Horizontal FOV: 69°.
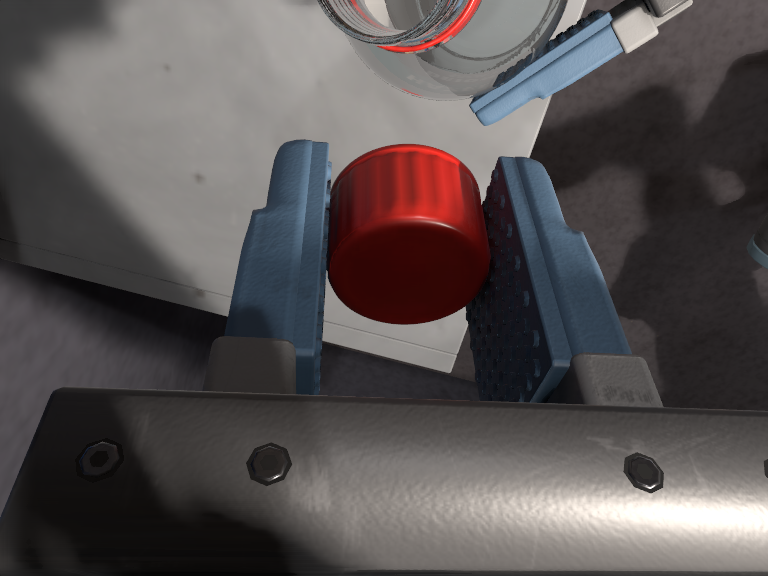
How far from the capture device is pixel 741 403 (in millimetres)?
1609

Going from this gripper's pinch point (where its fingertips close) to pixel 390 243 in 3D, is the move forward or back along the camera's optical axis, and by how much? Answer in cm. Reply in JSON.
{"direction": "back", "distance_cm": 2.3}

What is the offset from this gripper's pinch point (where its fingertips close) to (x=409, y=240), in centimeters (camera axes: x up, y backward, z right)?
(-0.8, 2.3, 0.1)

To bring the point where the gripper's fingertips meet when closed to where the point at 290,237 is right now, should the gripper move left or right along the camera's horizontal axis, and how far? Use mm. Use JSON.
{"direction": "left", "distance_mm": 20}

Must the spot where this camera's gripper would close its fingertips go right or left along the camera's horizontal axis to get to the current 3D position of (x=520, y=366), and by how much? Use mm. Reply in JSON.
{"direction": "right", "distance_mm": 19}

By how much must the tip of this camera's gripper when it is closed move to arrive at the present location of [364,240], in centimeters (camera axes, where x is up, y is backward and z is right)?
(-0.8, 2.4, -0.8)

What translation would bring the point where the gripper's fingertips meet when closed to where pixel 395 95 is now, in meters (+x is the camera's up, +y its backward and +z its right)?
(0.114, -0.254, 0.003)

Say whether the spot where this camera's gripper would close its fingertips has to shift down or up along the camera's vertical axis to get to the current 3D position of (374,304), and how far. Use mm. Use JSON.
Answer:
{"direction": "down", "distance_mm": 20}

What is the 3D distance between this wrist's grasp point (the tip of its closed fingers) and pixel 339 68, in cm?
28.4

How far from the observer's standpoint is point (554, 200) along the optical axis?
0.109m

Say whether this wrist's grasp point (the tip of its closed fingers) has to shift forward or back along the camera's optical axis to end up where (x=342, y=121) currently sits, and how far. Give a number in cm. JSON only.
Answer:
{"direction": "forward", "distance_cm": 27.0}

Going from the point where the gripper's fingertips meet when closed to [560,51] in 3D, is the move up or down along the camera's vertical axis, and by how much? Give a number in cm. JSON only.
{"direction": "up", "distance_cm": 6.1}

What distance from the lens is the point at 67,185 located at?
0.468 m

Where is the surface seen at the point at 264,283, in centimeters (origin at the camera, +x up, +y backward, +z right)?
(0.1, -8.7, -1.8)

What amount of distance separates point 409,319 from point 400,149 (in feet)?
0.120

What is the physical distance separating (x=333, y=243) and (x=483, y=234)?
0.098 ft

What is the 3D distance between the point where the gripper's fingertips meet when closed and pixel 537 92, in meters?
0.094

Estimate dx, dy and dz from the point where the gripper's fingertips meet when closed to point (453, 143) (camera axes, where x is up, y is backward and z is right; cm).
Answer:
(8.5, -26.6, 4.5)

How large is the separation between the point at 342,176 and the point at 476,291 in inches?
1.47

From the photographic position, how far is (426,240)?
0.352ft
